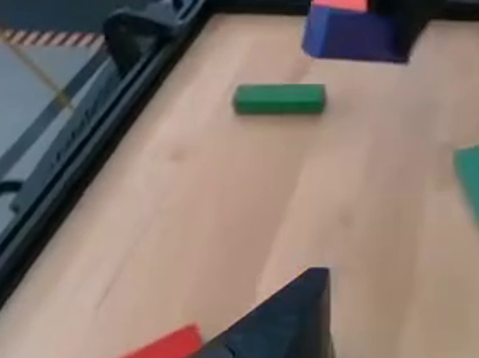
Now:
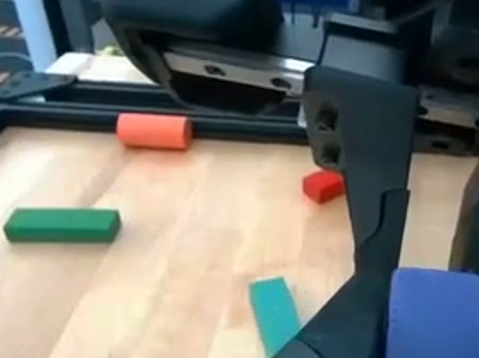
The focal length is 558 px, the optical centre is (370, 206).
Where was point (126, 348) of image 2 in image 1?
[350, 206]
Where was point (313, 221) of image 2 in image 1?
out of view
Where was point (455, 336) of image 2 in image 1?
moved
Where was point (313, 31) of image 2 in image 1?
out of view
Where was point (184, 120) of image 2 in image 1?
out of view
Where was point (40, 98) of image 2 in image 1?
out of view
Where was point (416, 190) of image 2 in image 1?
out of view
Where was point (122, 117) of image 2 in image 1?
out of view
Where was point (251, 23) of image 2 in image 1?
moved
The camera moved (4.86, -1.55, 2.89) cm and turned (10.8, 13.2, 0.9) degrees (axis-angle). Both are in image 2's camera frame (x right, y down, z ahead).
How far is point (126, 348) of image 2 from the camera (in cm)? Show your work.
Match in image 1: (350, 206)
Lens distortion: small
With the camera's turn undone = (350, 206) rotated by (-10.8, -13.2, -0.9) degrees = (217, 316)
Parallax in x = 217 - 126 = 91 px
Pixels from centre = 217 - 370 = -153 px
Depth = (focal length * move right - pixels from centre * move ahead) / parallax = (558 * 4.86 - (-153) * 2.89) / 91 = (2711.88 - (-442.17)) / 91 = 3154.05 / 91 = 34.7 cm
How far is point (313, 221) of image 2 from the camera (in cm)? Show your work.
Match in image 1: out of view, so can't triangulate
Depth: about 45.2 cm
